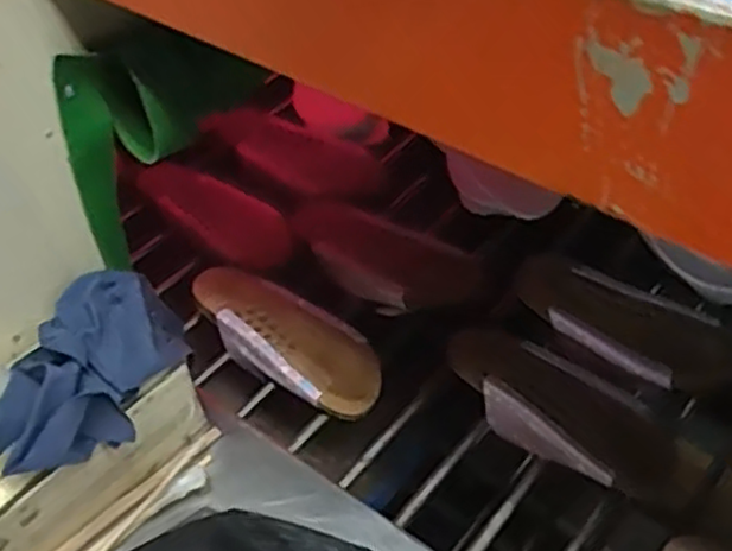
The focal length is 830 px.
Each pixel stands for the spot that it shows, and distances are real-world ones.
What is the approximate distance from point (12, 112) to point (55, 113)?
0.036 meters

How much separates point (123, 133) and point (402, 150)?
0.506 m

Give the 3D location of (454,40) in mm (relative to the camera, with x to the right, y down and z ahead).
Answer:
(79, -206, 734)

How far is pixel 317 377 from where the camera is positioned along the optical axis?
790 millimetres

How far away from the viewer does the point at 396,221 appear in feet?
3.173

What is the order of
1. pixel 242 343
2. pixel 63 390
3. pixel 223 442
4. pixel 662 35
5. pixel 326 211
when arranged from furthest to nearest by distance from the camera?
pixel 326 211 > pixel 242 343 > pixel 223 442 > pixel 63 390 > pixel 662 35

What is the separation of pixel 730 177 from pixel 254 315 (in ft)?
1.920

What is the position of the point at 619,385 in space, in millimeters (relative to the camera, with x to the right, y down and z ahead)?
(244, 105, 787)

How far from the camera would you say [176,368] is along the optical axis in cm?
68.3

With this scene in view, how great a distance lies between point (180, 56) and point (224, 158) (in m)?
0.523

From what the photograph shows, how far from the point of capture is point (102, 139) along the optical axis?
0.669 m

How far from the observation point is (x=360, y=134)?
105.7 cm

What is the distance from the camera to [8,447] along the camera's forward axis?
1.953ft

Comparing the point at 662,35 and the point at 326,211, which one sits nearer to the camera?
the point at 662,35

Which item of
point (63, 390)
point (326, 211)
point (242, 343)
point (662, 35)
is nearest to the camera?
point (662, 35)

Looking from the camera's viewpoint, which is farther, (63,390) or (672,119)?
(63,390)

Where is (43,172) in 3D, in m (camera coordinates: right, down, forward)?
(-0.249, -0.079, 0.644)

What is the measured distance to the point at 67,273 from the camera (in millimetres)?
689

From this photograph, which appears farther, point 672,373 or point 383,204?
point 383,204

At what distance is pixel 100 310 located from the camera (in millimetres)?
672

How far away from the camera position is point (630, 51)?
30.5 centimetres

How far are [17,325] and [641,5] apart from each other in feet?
1.865

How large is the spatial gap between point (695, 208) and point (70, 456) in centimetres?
48.7
